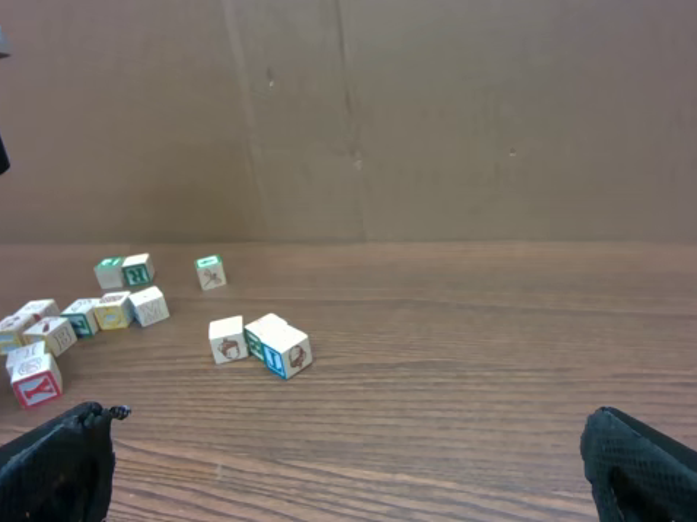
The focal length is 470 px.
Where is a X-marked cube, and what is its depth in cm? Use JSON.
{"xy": [209, 266], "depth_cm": 56.7}
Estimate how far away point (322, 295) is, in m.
0.532
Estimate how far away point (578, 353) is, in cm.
39.4
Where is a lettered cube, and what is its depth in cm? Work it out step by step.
Position in the image: (79, 311)
Endpoints: (80, 299), (80, 337)
Size in pixels = 337 − 299 = 38 px
Physical size ≈ 4.1 cm
Depth = focal length × physical size ÷ size in pixels = 470 × 4.1 ÷ 38 = 50.7 cm
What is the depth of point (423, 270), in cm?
56.0
